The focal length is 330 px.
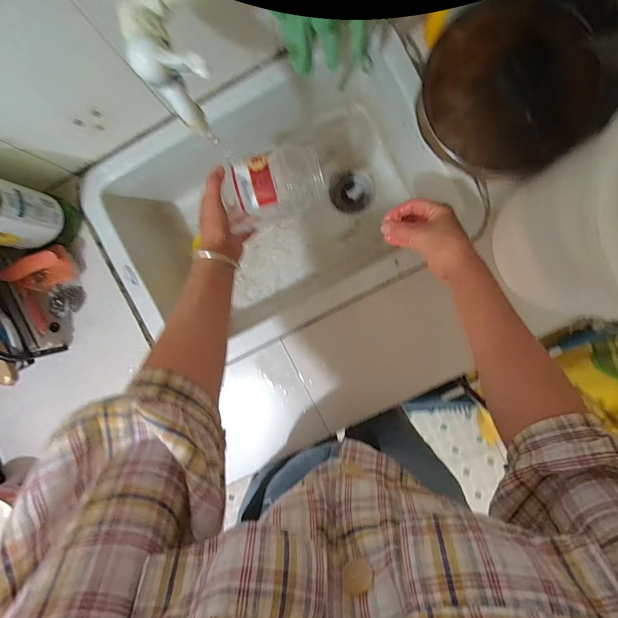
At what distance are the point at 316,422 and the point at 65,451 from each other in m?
0.413

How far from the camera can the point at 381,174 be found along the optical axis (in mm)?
711

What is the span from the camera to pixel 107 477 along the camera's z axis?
22.7 centimetres

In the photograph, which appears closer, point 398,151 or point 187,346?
point 187,346

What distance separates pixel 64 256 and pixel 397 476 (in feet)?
1.962

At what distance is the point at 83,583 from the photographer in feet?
0.567

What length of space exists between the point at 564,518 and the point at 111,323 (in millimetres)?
652

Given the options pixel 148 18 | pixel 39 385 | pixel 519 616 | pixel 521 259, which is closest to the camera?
pixel 519 616

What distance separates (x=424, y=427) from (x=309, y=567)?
1.234 m

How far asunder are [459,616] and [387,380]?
0.483 meters

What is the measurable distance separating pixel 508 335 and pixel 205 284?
0.330m

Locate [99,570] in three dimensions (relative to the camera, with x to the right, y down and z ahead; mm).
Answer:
(-112, 140, 179)

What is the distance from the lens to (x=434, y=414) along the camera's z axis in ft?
4.335

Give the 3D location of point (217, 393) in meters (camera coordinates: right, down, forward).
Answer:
(-0.092, 0.086, 0.337)

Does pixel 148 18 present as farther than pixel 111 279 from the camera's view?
No

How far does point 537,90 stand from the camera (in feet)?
1.543

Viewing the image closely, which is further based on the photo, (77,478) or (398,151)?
(398,151)

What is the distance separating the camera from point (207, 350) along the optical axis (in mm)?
348

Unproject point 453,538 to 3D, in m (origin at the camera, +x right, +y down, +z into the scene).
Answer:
(0.082, 0.131, 0.191)

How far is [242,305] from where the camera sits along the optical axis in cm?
73.5

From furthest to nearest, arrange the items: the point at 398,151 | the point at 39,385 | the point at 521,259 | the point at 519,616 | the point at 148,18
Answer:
1. the point at 398,151
2. the point at 39,385
3. the point at 521,259
4. the point at 148,18
5. the point at 519,616

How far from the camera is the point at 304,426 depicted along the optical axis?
58.1 cm

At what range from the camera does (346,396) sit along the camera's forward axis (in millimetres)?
635
